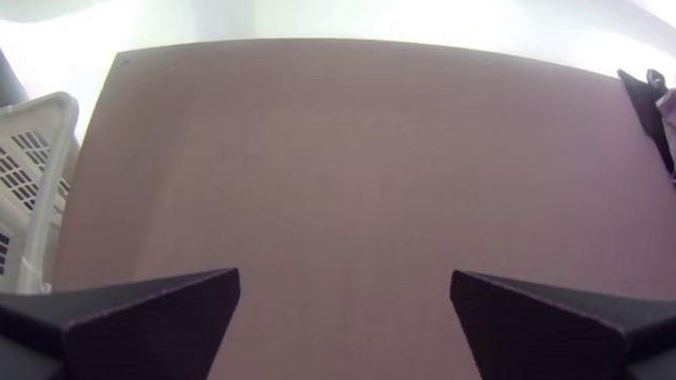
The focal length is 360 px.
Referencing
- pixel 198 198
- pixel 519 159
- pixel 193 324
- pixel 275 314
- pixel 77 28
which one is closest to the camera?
pixel 193 324

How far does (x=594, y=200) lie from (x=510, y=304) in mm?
432

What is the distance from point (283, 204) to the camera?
341 mm

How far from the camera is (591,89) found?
0.51 m

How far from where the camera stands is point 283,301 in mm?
296

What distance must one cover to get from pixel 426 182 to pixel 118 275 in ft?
1.06

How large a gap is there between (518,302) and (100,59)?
732 mm

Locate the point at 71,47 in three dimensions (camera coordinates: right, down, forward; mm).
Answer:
(-504, -267, 500)

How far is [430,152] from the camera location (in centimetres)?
39.0

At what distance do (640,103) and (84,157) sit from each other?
0.92m

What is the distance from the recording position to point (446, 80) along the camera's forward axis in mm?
452

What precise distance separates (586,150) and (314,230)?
15.99 inches

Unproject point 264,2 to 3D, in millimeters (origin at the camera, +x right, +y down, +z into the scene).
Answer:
(-120, -302, 516)

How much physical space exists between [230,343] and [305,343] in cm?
6.3

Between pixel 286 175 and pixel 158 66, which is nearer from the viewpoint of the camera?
pixel 286 175

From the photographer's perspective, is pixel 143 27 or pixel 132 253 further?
pixel 143 27

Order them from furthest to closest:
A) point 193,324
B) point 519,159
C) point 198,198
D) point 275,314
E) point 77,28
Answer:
point 77,28, point 519,159, point 198,198, point 275,314, point 193,324

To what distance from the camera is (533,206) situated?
1.217ft

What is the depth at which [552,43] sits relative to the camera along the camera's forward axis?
613 millimetres

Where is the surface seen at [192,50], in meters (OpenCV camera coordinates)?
(-0.198, -0.189, 0.434)

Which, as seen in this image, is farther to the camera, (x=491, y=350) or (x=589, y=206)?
(x=589, y=206)

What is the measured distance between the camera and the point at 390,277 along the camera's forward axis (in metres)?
0.32

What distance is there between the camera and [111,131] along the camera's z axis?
360 mm
